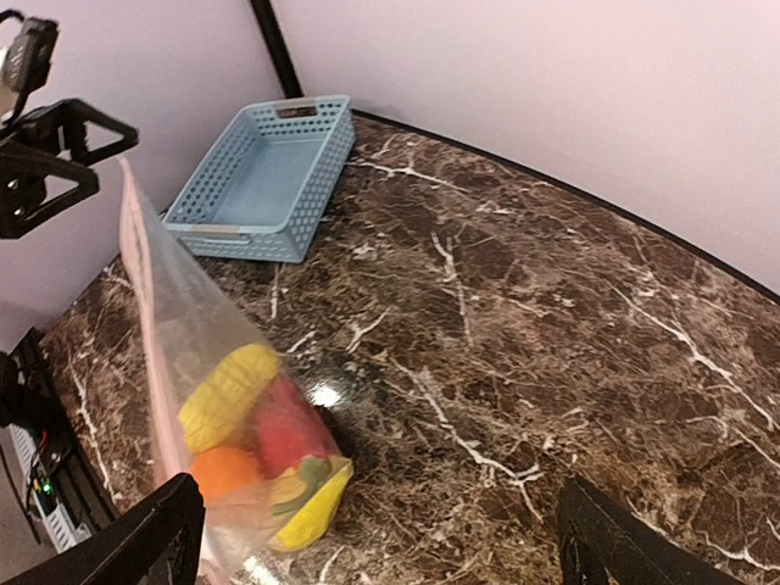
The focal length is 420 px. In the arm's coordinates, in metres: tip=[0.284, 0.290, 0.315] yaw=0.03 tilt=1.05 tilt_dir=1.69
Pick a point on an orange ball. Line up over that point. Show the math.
Orange ball: at (223, 469)
Going straight down, the gripper lands at: (434, 533)
Offset right in the image ≈ -0.170 m
Offset up in the image ≈ 0.046 m
Image right, in the arm's axes = (cos(yaw), sin(yaw)) = (cos(0.03), sin(0.03)) = (1.000, 0.030)
Image up, in the arm's axes = (-sin(yaw), cos(yaw)) = (-0.030, 1.000)
Move = offset right * image right + offset up * image up = -0.170 * (1.000, 0.030) + 0.046 * (-0.030, 1.000) = (-0.171, 0.041) m
Goal = tip + move = (0.284, 0.290) + (-0.171, 0.041) = (0.113, 0.331) m
Length of the move = sqrt((-0.171)^2 + 0.041^2) = 0.176 m
Already lined up (within 0.02 m)? 0.176 >= 0.02, so no
